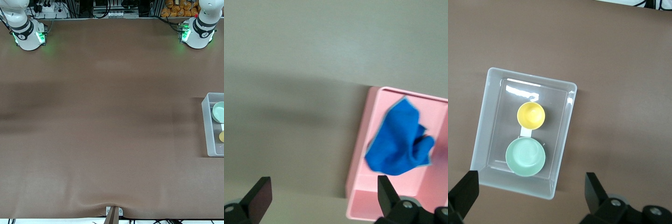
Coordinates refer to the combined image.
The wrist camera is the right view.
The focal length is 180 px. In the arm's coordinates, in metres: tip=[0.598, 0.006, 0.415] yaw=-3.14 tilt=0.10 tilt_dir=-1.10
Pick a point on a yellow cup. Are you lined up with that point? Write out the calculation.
Yellow cup: at (530, 115)
Going straight down, the gripper lands at: (546, 133)
Offset right in the image ≈ -0.046 m
Offset up in the image ≈ 0.058 m
Image right, in the arm's axes = (cos(yaw), sin(yaw)) = (cos(-3.14), sin(-3.14)) = (-1.000, -0.002)
Image up, in the arm's axes = (-sin(yaw), cos(yaw)) = (0.002, -1.000)
Move = offset right · image right + offset up · image up = -0.046 · (-1.000, -0.002) + 0.058 · (0.002, -1.000) = (0.046, -0.058) m
Target = tip + move = (0.598, 0.006) + (0.046, -0.058) = (0.644, -0.052) m
Length of the move = √(0.046² + (-0.058)²) = 0.074 m
Lined up (within 0.02 m)? 0.074 ≥ 0.02, so no
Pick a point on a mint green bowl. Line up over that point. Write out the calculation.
Mint green bowl: at (526, 157)
Going straight down, the gripper lands at: (546, 133)
Offset right in the image ≈ -0.069 m
Offset up in the image ≈ -0.079 m
Image right, in the arm's axes = (cos(yaw), sin(yaw)) = (cos(-3.14), sin(-3.14)) = (-1.000, -0.002)
Image up, in the arm's axes = (-sin(yaw), cos(yaw)) = (0.002, -1.000)
Move = offset right · image right + offset up · image up = -0.069 · (-1.000, -0.002) + (-0.079) · (0.002, -1.000) = (0.069, 0.079) m
Target = tip + move = (0.598, 0.006) + (0.069, 0.079) = (0.667, 0.085) m
Length of the move = √(0.069² + 0.079²) = 0.105 m
Lined up before moving (within 0.02 m)? 0.105 ≥ 0.02, so no
